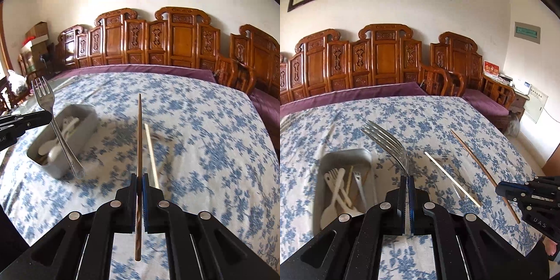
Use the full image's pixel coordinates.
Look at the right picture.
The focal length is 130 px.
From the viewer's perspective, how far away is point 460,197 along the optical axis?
272 millimetres

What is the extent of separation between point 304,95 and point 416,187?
1403 millimetres

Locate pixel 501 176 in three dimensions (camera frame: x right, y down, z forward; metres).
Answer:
(0.247, 0.104, 0.334)

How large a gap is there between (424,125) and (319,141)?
14.75 inches

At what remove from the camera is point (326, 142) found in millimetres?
342

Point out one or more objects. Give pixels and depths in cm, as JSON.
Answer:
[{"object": "blue-flowered white tablecloth", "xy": [428, 112], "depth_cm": 56.0}]

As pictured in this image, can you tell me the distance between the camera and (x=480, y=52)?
129.5 centimetres

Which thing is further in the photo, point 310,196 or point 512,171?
point 512,171

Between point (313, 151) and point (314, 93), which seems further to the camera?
point (314, 93)

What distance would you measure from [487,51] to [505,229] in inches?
74.81

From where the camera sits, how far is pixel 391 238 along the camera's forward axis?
7.33 inches

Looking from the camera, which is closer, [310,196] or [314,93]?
[310,196]

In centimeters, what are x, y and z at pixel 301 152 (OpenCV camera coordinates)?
(-37.1, 3.6, 29.0)

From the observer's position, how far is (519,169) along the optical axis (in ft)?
1.194

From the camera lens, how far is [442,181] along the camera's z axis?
303 millimetres

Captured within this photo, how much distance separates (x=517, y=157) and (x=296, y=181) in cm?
72.6

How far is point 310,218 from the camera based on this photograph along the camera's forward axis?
16.7 centimetres

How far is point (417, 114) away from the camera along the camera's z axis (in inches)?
20.75
